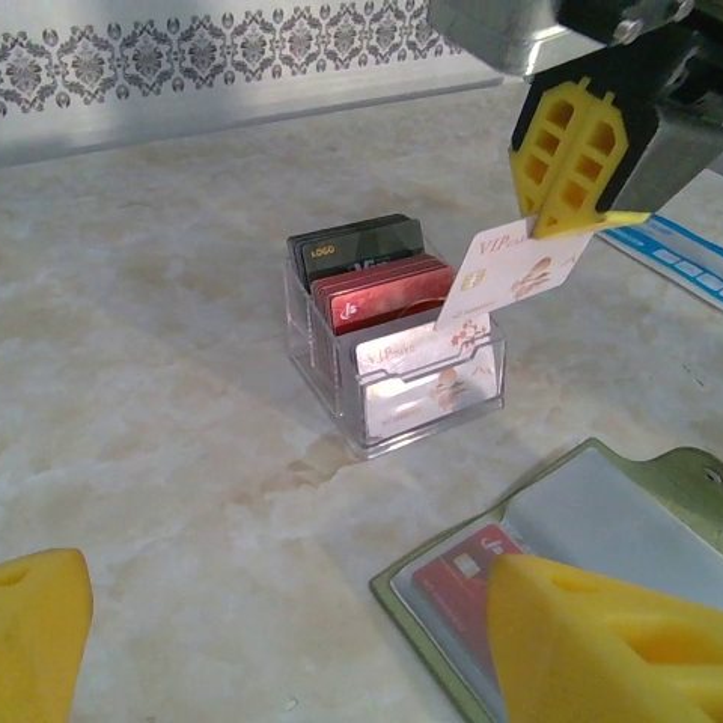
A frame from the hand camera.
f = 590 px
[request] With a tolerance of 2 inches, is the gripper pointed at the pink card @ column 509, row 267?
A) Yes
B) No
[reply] B)
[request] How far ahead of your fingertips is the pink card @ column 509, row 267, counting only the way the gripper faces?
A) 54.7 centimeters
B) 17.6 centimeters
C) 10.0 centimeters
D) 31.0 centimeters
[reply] B)
